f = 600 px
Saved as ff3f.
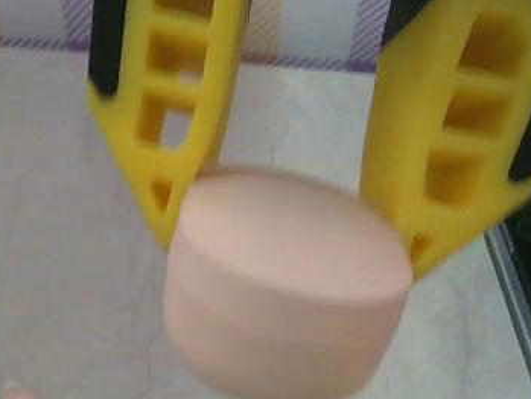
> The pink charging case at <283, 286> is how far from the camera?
8.2 cm.
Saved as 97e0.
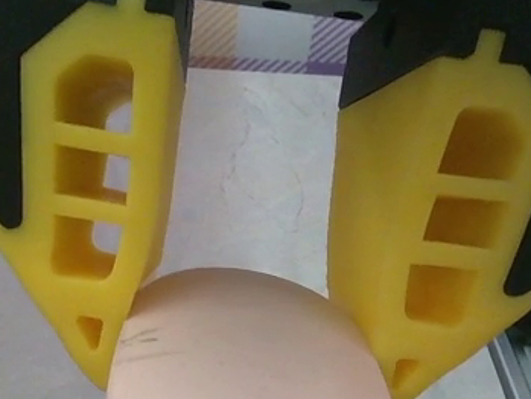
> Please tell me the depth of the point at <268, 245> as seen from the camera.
46.4 cm.
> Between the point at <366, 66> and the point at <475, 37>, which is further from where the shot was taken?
The point at <366, 66>.
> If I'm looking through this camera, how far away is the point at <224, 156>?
54.8 cm.
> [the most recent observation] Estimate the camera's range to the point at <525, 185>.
8.7 cm.
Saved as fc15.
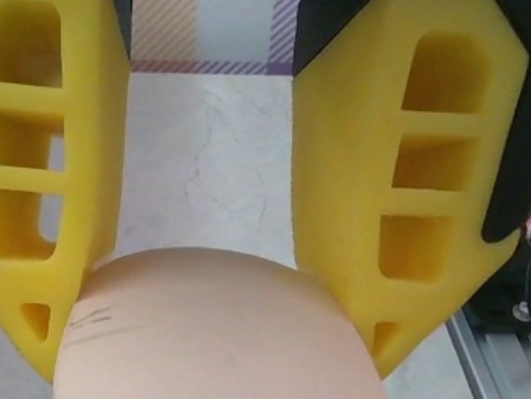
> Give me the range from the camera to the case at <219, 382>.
6.8 cm.
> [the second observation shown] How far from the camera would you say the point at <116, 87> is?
8.6 cm.
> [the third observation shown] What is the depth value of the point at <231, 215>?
49.2 cm.
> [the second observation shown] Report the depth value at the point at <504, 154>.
8.7 cm.
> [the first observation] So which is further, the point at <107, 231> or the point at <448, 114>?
The point at <107, 231>.
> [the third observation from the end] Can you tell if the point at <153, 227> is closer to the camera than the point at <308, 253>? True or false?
False.
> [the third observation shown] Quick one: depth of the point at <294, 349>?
7.6 cm.
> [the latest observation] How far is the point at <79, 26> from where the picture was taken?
7.0 cm.
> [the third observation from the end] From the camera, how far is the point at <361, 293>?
8.5 cm.
